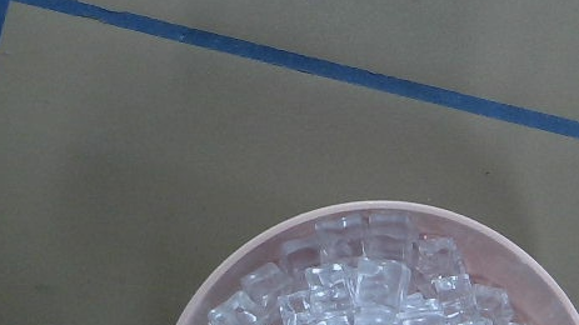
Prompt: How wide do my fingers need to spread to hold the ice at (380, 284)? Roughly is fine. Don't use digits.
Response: three centimetres

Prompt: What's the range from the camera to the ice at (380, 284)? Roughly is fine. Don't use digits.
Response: twenty-nine centimetres

